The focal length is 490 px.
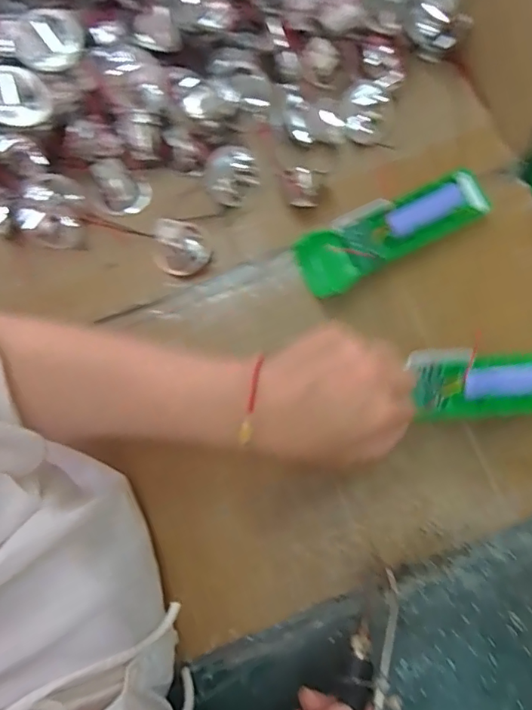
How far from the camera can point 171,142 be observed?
1.426 ft

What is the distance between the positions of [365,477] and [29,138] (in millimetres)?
363

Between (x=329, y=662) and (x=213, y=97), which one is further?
(x=213, y=97)

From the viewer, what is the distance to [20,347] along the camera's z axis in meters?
0.295

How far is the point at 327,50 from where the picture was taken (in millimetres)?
430

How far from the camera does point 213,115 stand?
422 mm

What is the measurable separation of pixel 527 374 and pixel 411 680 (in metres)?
0.234

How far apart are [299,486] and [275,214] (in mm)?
226

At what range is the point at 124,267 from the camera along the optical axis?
41.9cm

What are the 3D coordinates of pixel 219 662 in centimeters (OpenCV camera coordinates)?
(-3.1, 21.5, 32.3)

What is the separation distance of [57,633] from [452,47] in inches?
20.01

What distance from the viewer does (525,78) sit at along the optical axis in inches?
14.19

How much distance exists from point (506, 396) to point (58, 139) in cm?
39.5

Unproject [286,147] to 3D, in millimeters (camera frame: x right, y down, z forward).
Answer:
(22, -173, 448)

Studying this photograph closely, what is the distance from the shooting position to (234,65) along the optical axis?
1.437 feet

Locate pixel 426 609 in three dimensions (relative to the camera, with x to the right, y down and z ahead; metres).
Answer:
(0.115, 0.182, 0.316)

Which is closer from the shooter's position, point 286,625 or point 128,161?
point 286,625

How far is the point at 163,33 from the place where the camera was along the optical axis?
433 millimetres

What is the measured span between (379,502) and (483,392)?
0.374 feet

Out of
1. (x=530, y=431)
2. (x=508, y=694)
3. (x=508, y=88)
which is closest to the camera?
(x=508, y=694)

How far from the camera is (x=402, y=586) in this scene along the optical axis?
1.061 ft

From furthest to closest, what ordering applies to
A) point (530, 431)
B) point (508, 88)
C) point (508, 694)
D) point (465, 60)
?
point (465, 60) → point (508, 88) → point (530, 431) → point (508, 694)

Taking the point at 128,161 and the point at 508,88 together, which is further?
the point at 128,161
